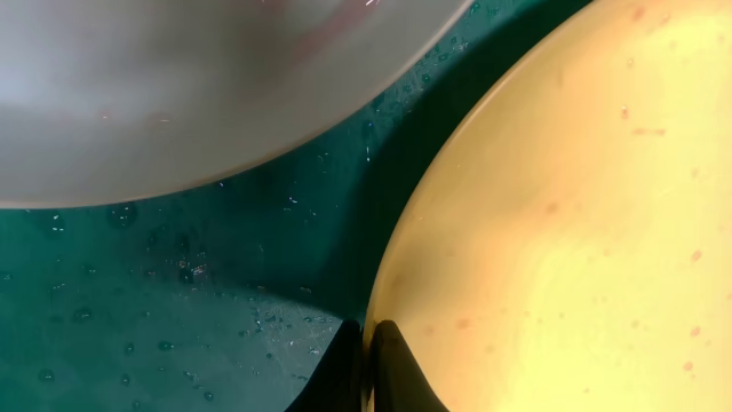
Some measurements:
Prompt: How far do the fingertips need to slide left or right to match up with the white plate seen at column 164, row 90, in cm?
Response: left: 4.2 centimetres

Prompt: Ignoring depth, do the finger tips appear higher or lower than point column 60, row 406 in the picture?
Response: higher

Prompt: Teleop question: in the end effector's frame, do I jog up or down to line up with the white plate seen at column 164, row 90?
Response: up

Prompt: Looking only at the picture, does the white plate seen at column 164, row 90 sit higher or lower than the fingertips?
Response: higher

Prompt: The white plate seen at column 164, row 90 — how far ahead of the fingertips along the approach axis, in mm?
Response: roughly 11 millimetres

